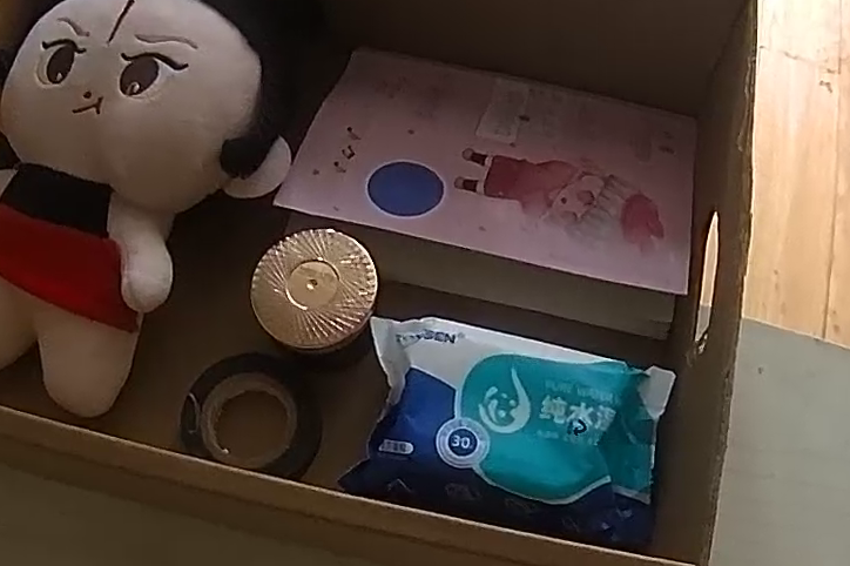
### A scan reads the image's pixels row by row starting from the top. Which does it reach first, the pink-covered book near 533,173 or the blue wipes pack near 500,428? Answer in JSON.
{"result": "the pink-covered book"}

### If I stand where the camera is, which way do I move my hand to go from the gold-lidded jar near 311,284 to the blue wipes pack near 500,428, left or right? Answer in JSON.
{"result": "right"}

### Is it wrong to say that the blue wipes pack near 500,428 sits right of the plush doll near 148,88 from the camera's point of view? Answer in JSON.
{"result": "no"}

### If the picture were mirrored vertically, on which side of the gold-lidded jar near 311,284 would the plush doll near 148,88 show up, left or right? Answer in JSON.
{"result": "left"}

### With pixel rows counted downward from the top edge, which has the smaller row number, the blue wipes pack near 500,428 or the gold-lidded jar near 311,284? Answer in JSON.
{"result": "the gold-lidded jar"}

